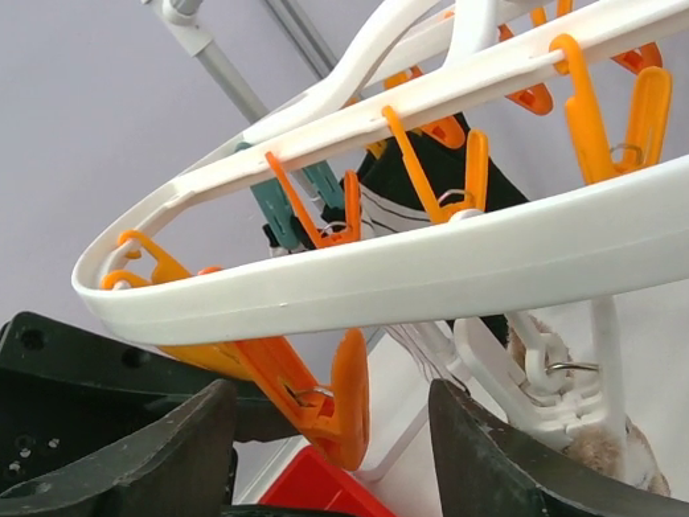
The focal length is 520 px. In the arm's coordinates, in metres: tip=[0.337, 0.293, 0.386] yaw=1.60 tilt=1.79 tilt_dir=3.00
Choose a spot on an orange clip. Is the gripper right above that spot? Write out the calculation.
Orange clip: at (343, 403)
Spot straight below the gripper: (332, 392)
Gap right in the image ≈ -0.007 m, ignoring height (the point only appears right of the landing spot because of the viewpoint)
Gap up in the image ≈ 0.012 m, ignoring height (the point only appears below the landing spot because of the viewpoint)
Image right, in the arm's axes = (cos(yaw), sin(yaw)) = (cos(1.60), sin(1.60)) = (-0.029, 1.000)
Image up, in the arm's axes = (-sin(yaw), cos(yaw)) = (-1.000, -0.029)
Move = gap right × image right + gap up × image up = -0.007 × (-0.029, 1.000) + 0.012 × (-1.000, -0.029) = (-0.012, -0.007) m
New position = tip + move = (0.337, 0.293) + (-0.012, -0.007) = (0.325, 0.286) m
Length of the move = √((-0.012)² + (-0.007)²) = 0.014 m
Lined up (within 0.02 m)? 0.014 < 0.02, so yes
